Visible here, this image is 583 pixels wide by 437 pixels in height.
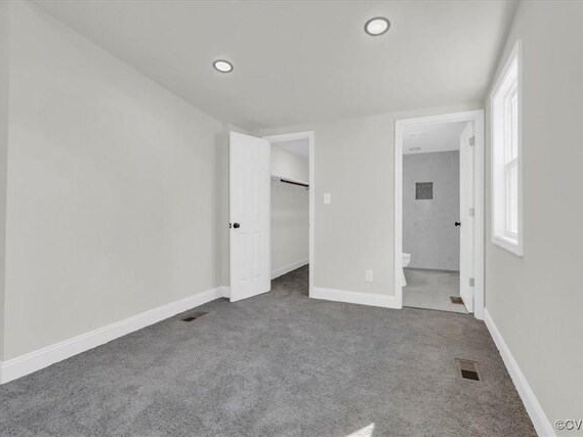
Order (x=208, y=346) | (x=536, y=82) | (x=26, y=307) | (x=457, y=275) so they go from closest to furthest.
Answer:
(x=536, y=82) < (x=26, y=307) < (x=208, y=346) < (x=457, y=275)

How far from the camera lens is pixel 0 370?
181 cm

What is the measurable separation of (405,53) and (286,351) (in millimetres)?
2397

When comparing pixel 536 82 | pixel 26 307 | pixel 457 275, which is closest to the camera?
pixel 536 82

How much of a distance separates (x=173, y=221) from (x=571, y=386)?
3.00m

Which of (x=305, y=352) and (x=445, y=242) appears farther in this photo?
(x=445, y=242)

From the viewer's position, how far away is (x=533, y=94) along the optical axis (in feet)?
4.98

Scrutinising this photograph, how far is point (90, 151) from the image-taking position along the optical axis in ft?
7.53

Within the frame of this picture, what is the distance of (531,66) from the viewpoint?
1.54 m

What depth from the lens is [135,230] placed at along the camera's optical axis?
266cm

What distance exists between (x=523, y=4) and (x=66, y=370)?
137 inches

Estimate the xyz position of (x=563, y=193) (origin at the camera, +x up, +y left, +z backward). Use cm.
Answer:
(9, -105, -119)

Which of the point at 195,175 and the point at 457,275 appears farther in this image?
the point at 457,275

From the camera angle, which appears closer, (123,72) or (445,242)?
(123,72)

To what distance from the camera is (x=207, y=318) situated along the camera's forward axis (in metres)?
2.95

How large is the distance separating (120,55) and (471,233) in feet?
11.8

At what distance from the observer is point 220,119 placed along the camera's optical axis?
368cm

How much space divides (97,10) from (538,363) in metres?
3.20

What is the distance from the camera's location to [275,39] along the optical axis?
221 centimetres

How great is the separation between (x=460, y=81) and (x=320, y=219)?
194 centimetres

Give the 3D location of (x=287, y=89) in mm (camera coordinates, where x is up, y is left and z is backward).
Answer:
(1226, 39, -2909)

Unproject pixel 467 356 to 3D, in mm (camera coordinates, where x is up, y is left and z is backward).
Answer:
(-978, -1245, -2164)

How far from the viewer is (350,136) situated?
11.6 ft
